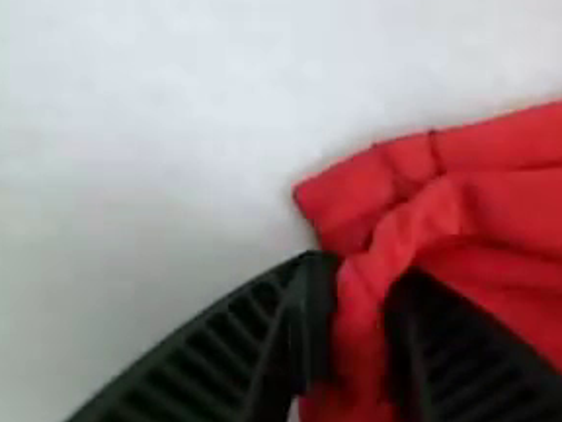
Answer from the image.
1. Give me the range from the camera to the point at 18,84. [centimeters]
That's 10.9 centimeters.
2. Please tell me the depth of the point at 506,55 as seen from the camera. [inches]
Roughly 4.4 inches.
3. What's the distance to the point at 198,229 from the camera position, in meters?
That's 0.120 meters.
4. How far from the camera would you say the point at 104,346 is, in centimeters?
Roughly 12.8 centimeters from the viewpoint.
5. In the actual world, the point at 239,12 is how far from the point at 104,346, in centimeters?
Around 5.2 centimeters, point to point.
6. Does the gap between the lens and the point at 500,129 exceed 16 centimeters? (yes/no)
No.
